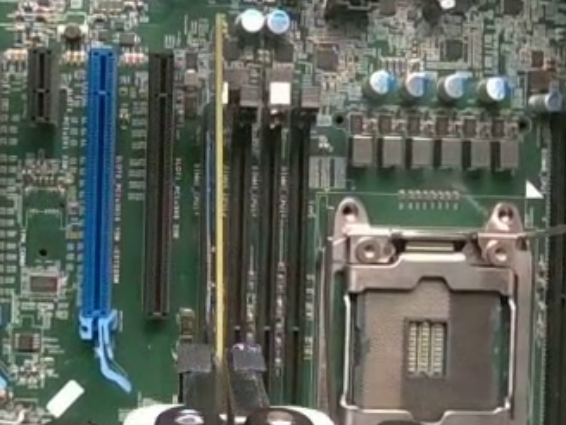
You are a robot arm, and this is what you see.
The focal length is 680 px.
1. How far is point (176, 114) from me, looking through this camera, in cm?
23.4
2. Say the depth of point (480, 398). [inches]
10.2
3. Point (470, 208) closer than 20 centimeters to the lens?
No.
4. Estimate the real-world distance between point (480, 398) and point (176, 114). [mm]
147
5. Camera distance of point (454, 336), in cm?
25.5
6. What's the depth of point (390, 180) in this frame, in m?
0.250
